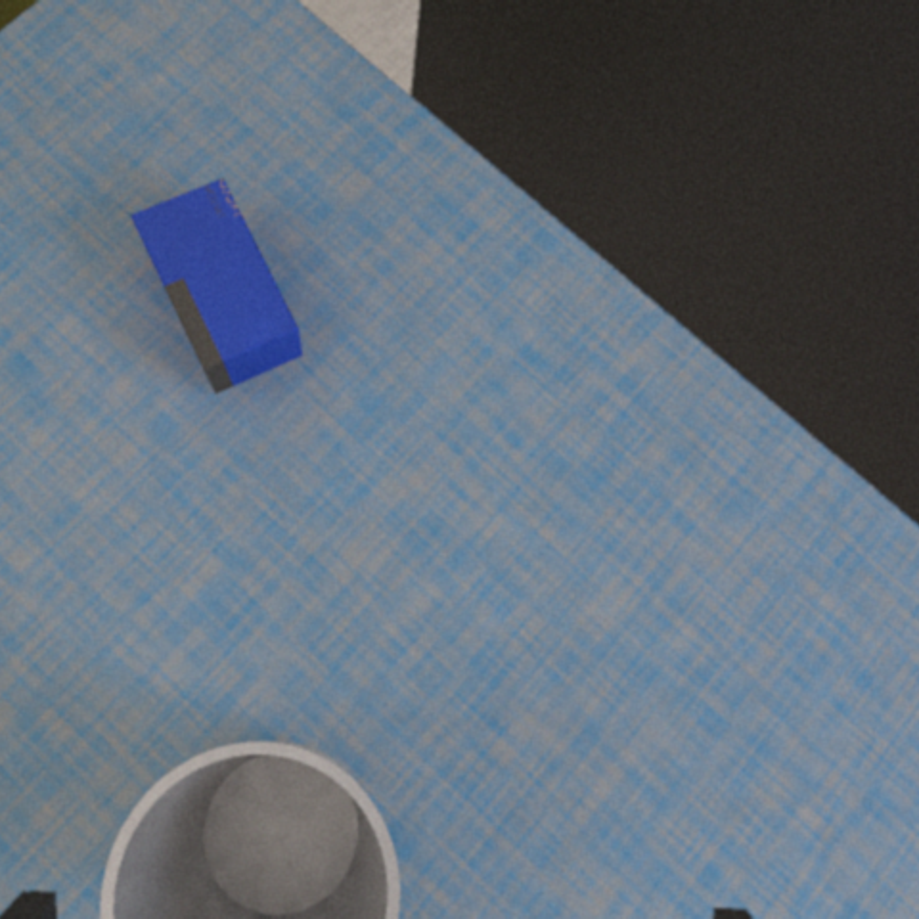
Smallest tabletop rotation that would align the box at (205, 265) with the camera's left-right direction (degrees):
63
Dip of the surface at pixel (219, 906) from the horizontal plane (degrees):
86
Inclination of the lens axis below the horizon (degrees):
75
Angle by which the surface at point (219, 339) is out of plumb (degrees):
90
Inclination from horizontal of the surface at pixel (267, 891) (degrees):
0
